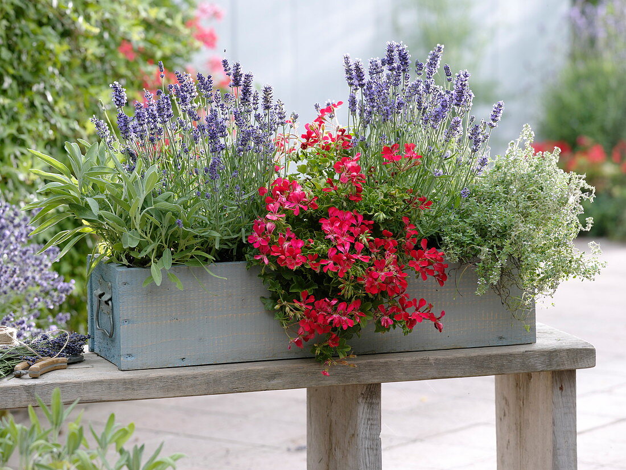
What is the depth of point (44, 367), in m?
4.841
